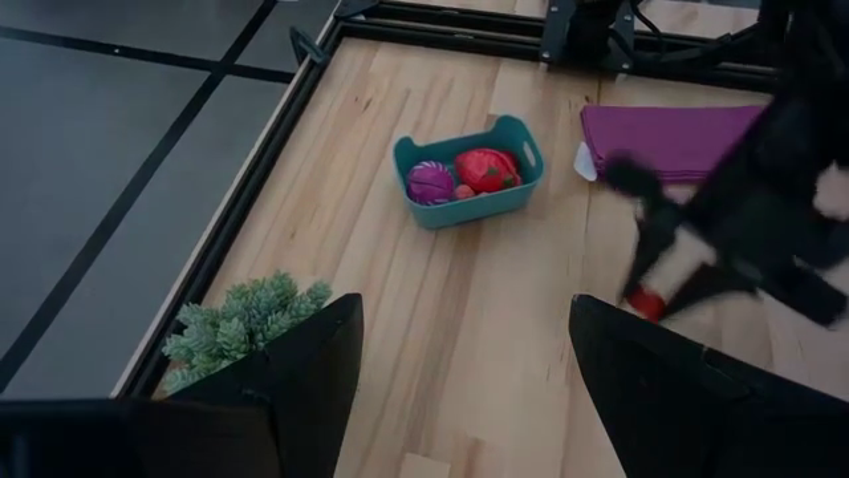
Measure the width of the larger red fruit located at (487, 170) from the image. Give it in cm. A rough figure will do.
7 cm or so.
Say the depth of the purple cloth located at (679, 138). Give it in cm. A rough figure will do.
53 cm or so.
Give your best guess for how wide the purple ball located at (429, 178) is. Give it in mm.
I'd estimate 49 mm.
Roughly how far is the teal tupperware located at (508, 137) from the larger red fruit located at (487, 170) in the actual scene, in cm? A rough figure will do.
The distance is about 6 cm.
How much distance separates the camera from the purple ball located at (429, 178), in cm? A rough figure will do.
Roughly 46 cm from the viewpoint.
